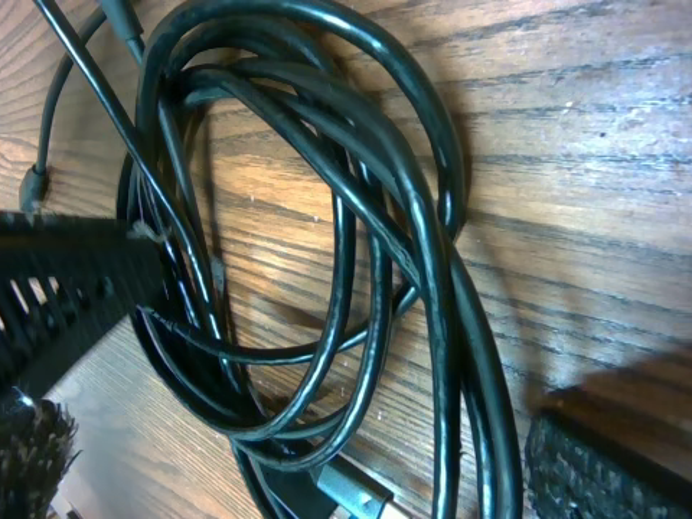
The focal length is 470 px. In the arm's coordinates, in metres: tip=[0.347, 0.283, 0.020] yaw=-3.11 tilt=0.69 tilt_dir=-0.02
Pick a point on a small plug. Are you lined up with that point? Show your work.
Small plug: at (38, 179)
Where the gripper would land if lowered vertically: (354, 386)
Offset right in the image ~ -0.198 m
Offset up in the image ~ 0.016 m
Image right, in the arm's axes = (cos(yaw), sin(yaw)) = (cos(-3.11), sin(-3.11)) = (-1.000, -0.032)
Image up, in the arm's axes = (-sin(yaw), cos(yaw)) = (0.032, -1.000)
Move = offset right * image right + offset up * image up = -0.198 * (-1.000, -0.032) + 0.016 * (0.032, -1.000) = (0.199, -0.010) m
Goal = tip + move = (0.347, 0.283) + (0.199, -0.010) = (0.546, 0.273) m
Length of the move = sqrt(0.199**2 + (-0.010)**2) = 0.199 m
Lined up (within 0.02 m)? 0.199 >= 0.02, so no
